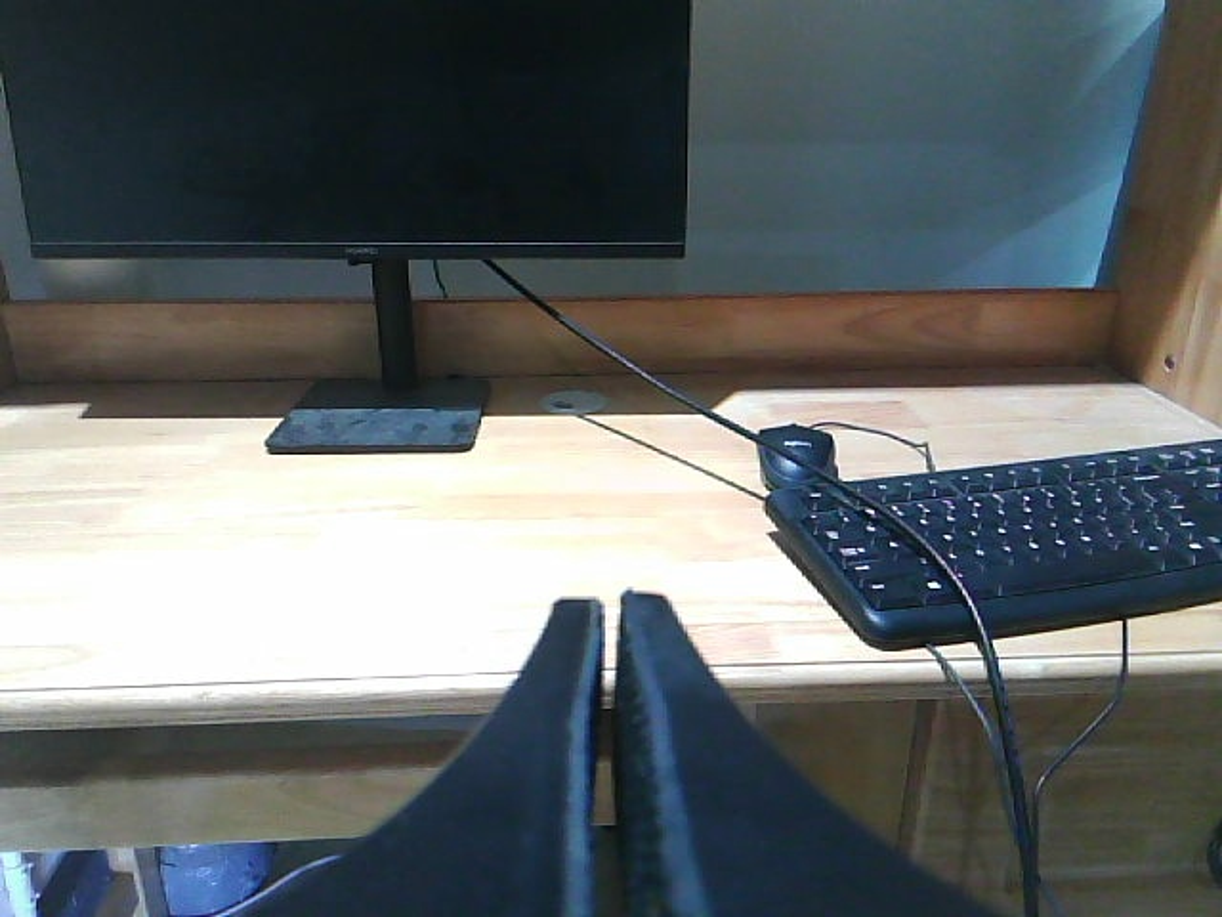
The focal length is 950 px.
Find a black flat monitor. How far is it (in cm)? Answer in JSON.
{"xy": [346, 125], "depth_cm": 75.4}
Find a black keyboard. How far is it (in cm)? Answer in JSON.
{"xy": [1032, 537], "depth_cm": 59.7}
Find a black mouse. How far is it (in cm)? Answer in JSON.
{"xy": [800, 453], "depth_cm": 71.7}
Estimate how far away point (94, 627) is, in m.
0.595
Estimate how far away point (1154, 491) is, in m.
0.654
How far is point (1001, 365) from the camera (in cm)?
102.6
